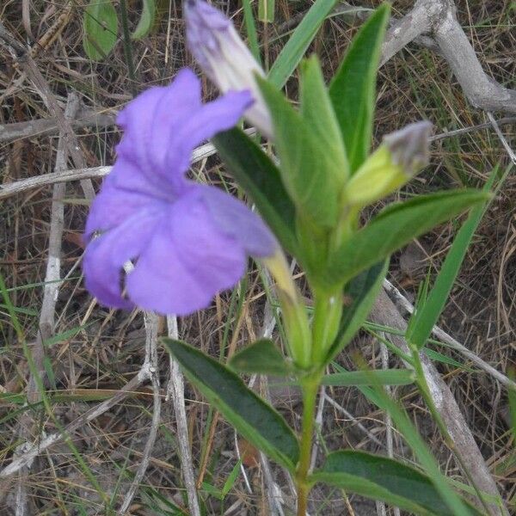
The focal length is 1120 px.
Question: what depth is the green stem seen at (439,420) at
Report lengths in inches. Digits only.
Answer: 9.3

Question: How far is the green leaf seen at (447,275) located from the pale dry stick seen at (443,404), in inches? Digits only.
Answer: 1.8

